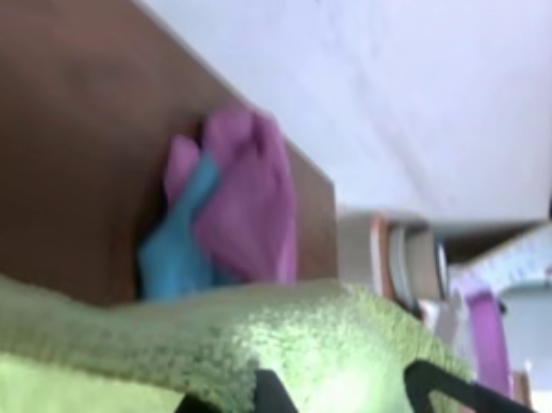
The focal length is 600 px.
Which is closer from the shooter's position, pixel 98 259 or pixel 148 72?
pixel 98 259

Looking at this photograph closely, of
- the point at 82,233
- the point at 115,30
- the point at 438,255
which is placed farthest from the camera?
the point at 438,255

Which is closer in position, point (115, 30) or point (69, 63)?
point (69, 63)

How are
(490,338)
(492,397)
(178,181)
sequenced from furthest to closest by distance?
(490,338)
(178,181)
(492,397)

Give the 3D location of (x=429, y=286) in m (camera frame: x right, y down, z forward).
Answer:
(0.352, 0.186, 1.431)

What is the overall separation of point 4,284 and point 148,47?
0.896ft

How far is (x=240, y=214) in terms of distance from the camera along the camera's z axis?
1.788 feet

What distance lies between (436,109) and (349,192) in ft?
1.189

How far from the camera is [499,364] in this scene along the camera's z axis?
5.967ft

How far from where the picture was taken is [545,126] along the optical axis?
0.979 meters

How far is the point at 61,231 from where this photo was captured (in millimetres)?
405

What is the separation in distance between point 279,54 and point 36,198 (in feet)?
1.262

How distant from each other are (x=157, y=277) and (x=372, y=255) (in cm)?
93.4

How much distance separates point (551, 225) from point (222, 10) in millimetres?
1208

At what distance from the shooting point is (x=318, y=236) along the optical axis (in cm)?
98.4

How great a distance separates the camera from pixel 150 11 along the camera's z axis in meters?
0.553

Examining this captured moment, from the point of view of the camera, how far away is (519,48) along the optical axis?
73.4cm

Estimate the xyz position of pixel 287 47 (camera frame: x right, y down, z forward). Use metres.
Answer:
(0.011, -0.181, 0.678)

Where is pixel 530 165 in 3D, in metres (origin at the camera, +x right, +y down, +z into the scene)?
(0.470, -0.078, 1.146)

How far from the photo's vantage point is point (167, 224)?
1.593 feet

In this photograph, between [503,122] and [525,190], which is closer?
[503,122]

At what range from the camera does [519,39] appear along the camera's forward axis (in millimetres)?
716

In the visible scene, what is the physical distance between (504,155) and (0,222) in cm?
92.4
